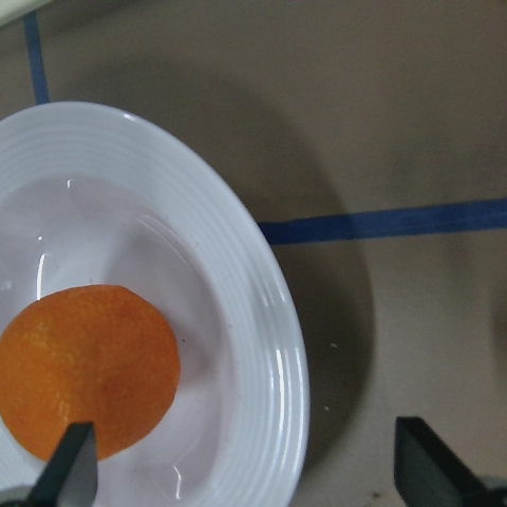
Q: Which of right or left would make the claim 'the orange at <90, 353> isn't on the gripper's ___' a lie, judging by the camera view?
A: left
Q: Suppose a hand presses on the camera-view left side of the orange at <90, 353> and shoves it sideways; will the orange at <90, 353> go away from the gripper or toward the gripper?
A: toward the gripper
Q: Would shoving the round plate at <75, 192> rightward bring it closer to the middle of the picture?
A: yes
